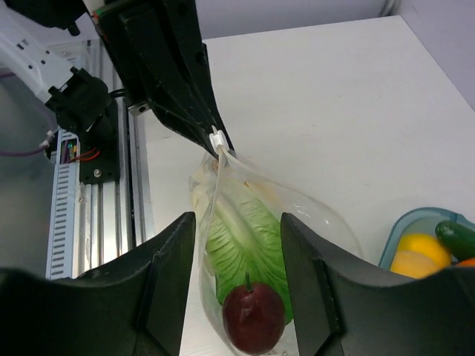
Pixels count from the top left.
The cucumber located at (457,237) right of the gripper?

Yes.

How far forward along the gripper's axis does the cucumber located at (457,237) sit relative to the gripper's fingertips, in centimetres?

11

